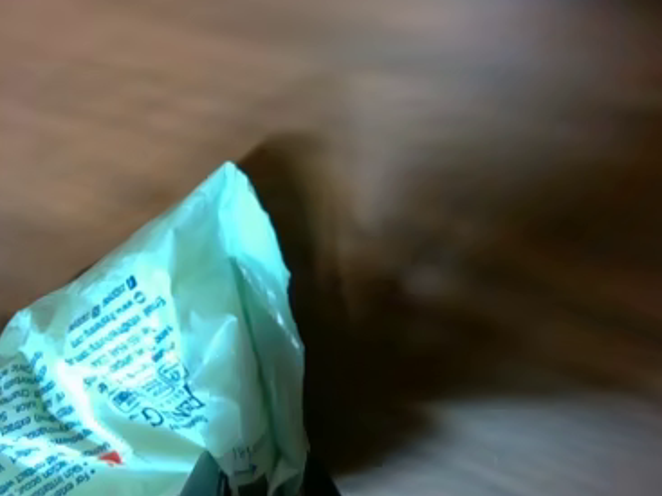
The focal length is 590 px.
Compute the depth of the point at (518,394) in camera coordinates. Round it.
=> 9 centimeters.
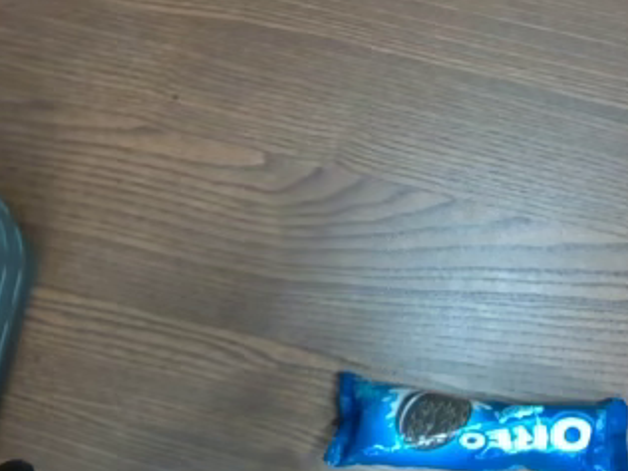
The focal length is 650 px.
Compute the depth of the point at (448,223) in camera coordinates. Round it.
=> 44 centimeters.
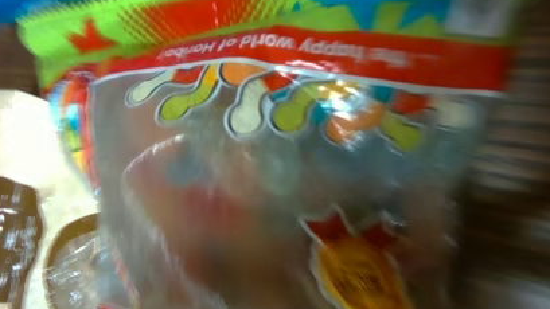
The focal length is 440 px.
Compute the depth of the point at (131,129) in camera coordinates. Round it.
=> 11 centimeters.
